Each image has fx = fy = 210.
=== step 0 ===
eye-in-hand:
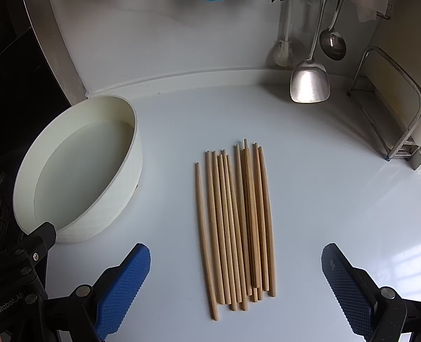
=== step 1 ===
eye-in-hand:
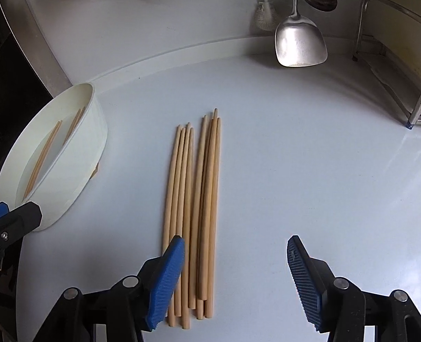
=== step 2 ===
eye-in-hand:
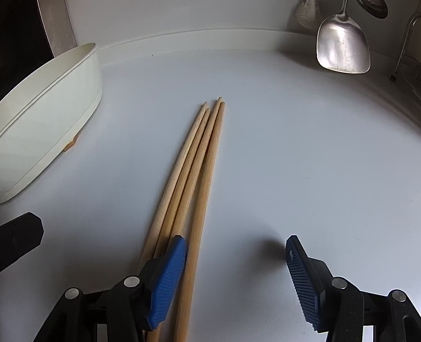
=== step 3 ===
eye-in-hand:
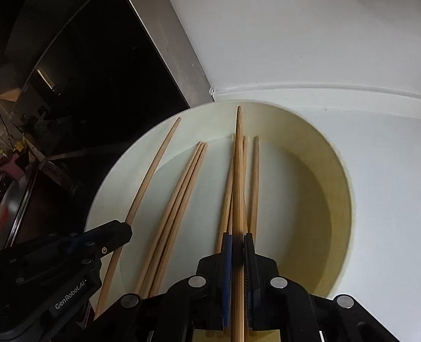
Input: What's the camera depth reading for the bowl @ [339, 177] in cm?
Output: 15.0 cm or so.
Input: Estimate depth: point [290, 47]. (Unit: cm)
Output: Estimated at 25.0 cm.
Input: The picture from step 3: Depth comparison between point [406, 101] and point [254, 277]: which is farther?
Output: Probably point [406, 101].
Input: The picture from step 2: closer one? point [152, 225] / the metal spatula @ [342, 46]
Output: It's point [152, 225].
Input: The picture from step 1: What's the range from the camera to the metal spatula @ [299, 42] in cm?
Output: It's roughly 28.6 cm from the lens.
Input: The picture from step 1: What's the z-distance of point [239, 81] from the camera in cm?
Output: Roughly 33.2 cm from the viewpoint.
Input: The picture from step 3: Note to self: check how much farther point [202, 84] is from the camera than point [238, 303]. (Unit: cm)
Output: Around 23.7 cm deeper.
